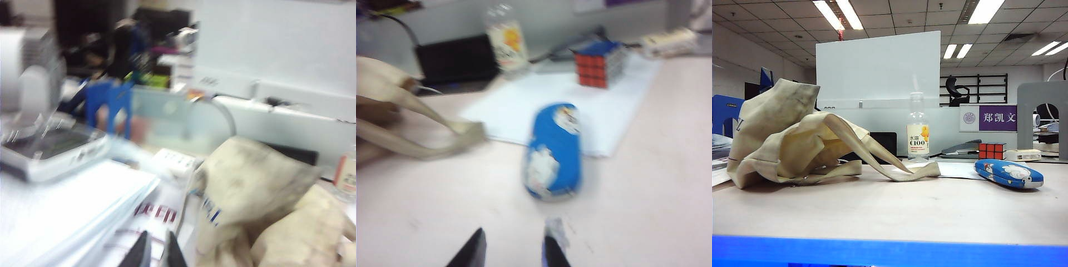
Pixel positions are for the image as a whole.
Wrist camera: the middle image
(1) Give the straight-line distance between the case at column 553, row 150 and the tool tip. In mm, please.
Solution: approximately 179 millimetres
